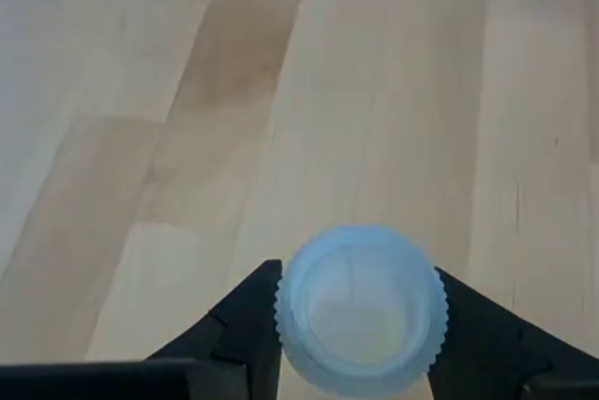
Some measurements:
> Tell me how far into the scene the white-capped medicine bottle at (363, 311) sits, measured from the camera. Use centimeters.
7.9 centimeters
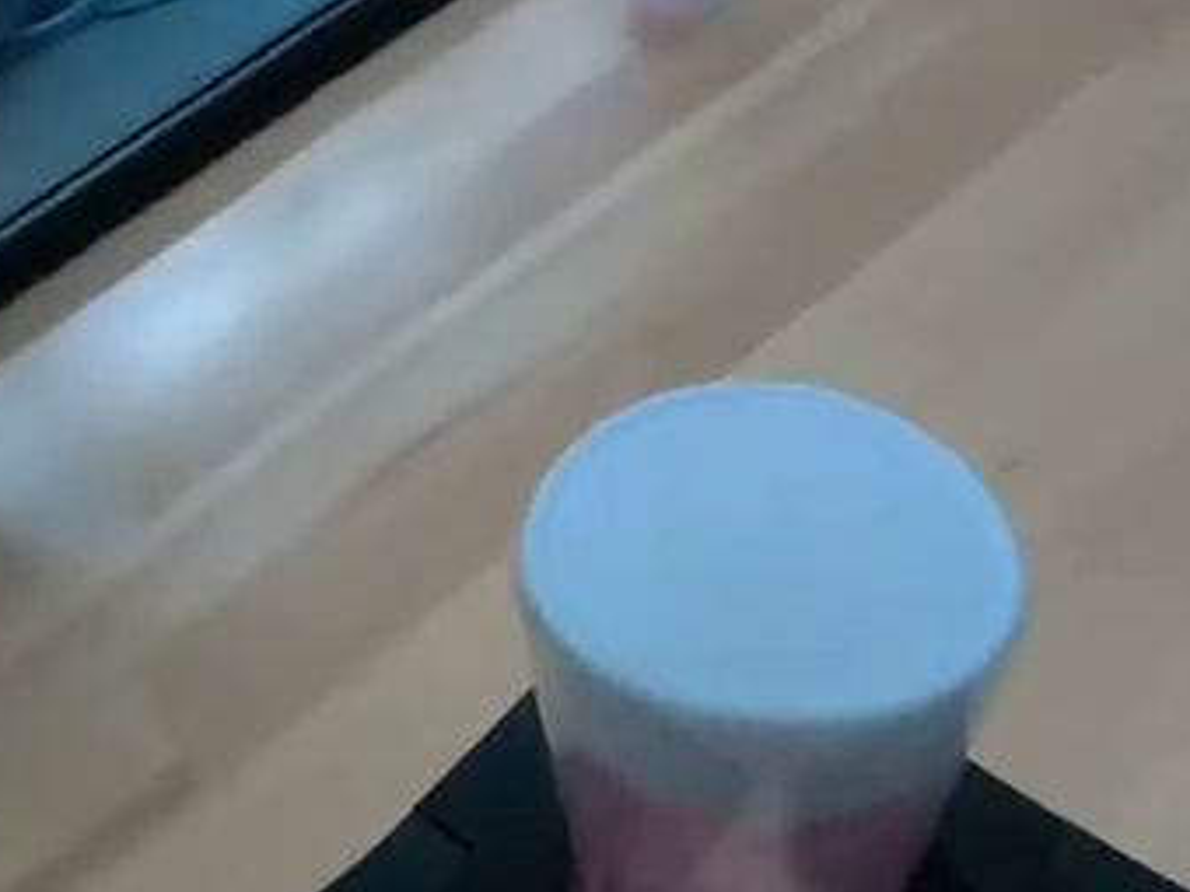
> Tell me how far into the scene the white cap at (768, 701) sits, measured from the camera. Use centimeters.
5.5 centimeters
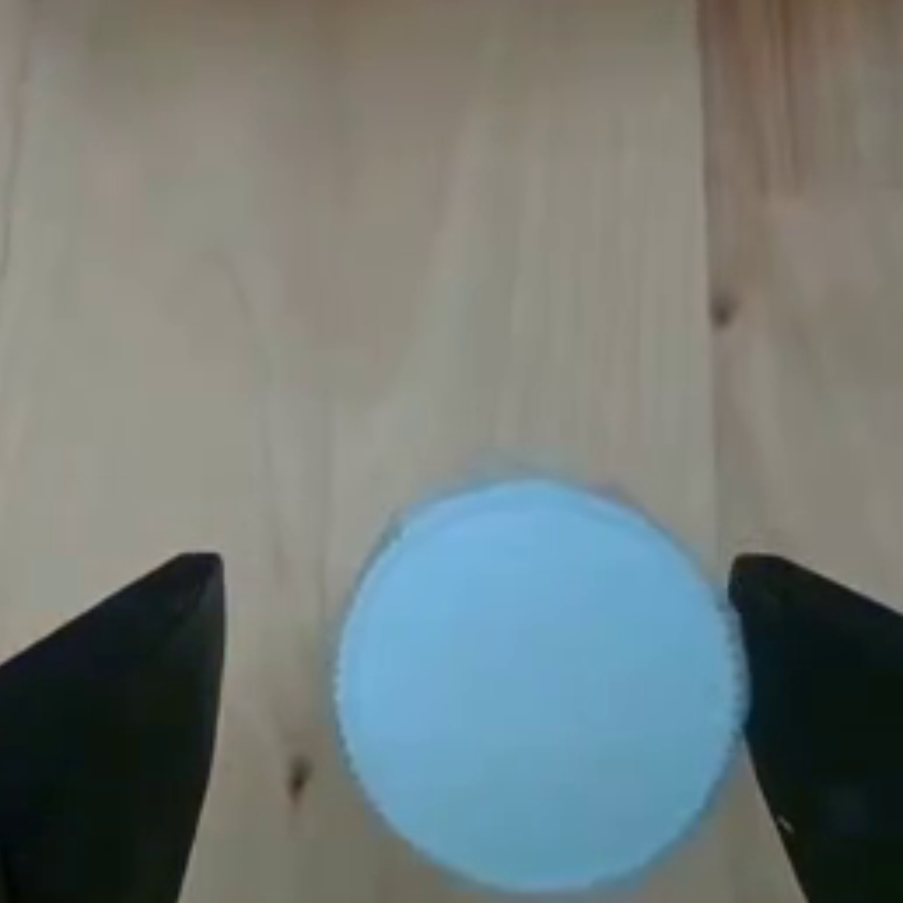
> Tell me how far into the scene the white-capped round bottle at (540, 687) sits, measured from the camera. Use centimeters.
7.4 centimeters
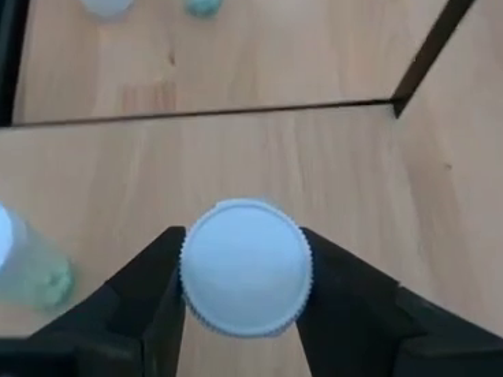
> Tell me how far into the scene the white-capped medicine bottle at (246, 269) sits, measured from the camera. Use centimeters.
8.8 centimeters
